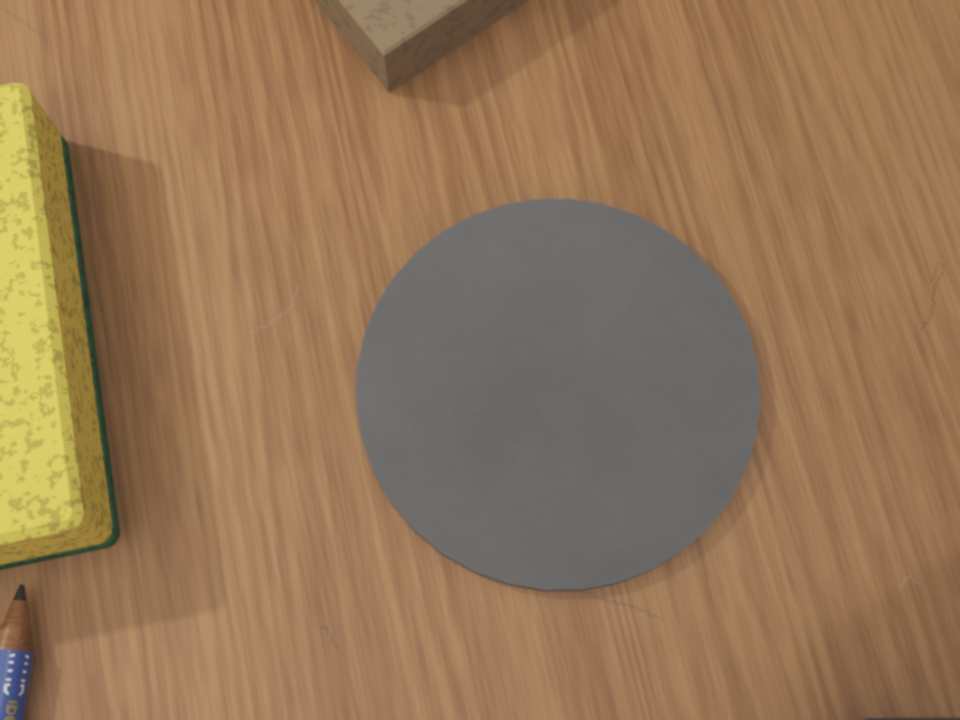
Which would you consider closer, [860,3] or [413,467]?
[413,467]

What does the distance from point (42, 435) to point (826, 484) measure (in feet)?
0.615

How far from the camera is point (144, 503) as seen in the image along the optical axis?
31.5cm

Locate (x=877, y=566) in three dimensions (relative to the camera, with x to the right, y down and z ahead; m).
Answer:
(0.097, 0.051, 0.311)

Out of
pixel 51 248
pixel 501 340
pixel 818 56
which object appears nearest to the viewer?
pixel 51 248

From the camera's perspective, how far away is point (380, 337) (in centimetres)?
32.2

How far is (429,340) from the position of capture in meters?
0.322

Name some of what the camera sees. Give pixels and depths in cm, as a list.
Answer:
- coaster [557,394]: 31.8 cm

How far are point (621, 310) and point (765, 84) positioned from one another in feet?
0.256

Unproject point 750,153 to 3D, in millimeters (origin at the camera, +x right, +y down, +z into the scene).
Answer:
(72, -55, 341)

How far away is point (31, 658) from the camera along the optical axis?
0.981 ft

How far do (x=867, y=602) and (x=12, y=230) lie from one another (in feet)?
0.731

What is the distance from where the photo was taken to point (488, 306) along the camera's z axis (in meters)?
0.325

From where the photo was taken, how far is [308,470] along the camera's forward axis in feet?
1.040

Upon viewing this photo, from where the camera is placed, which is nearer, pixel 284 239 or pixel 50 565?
pixel 50 565

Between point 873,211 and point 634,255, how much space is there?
6.6 cm

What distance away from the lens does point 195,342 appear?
32.6 cm

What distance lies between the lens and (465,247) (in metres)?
0.329
